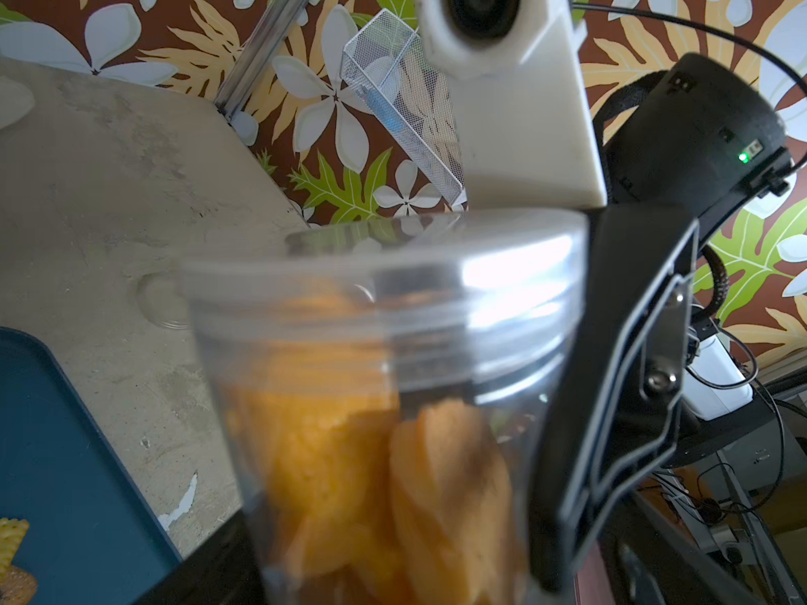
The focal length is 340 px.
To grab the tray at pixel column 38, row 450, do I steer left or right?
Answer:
Going by the photo, left.
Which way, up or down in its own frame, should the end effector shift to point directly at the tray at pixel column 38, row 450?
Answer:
Shift down.
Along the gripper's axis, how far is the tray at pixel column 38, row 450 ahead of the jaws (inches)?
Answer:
Close to 5.1 inches.
